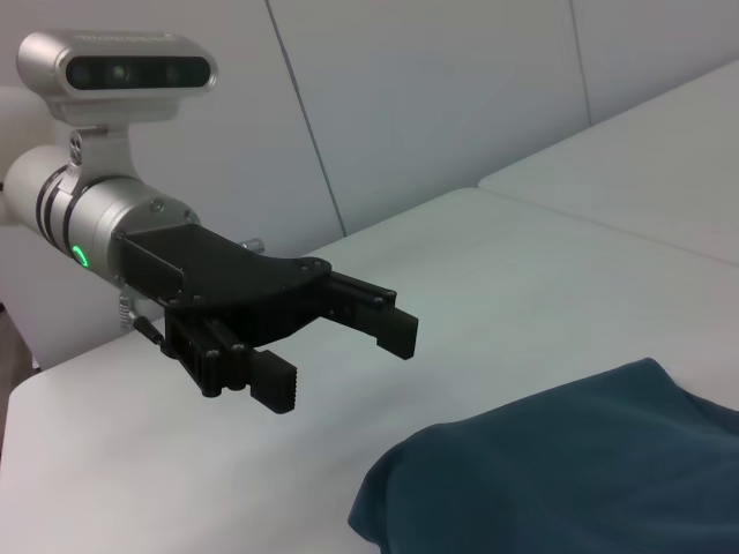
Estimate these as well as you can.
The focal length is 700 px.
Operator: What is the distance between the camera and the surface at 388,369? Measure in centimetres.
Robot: Around 57 centimetres.
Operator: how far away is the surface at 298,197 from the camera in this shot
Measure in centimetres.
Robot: About 88 centimetres from the camera.
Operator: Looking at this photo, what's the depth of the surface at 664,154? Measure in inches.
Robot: About 31 inches.
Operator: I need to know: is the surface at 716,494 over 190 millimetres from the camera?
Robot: yes
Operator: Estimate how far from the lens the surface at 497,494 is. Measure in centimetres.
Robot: Roughly 40 centimetres.
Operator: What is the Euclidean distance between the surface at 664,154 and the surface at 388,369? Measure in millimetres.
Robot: Best guess: 440 millimetres.
